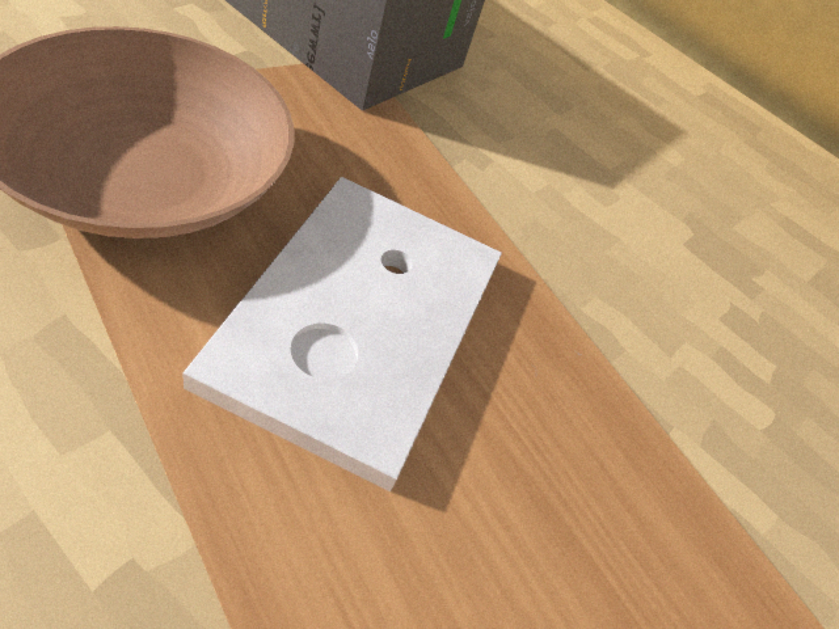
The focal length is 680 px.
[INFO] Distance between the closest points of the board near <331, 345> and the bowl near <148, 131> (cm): 2.7
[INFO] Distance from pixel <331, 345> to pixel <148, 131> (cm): 18.4
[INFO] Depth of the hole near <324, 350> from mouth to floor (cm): 0.5
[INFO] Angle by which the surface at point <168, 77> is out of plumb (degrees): 43
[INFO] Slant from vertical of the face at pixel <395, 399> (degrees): 90
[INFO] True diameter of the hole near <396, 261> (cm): 1.8
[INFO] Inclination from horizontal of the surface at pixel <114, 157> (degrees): 0
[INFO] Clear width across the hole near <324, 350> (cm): 3.3
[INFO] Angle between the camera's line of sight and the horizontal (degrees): 50
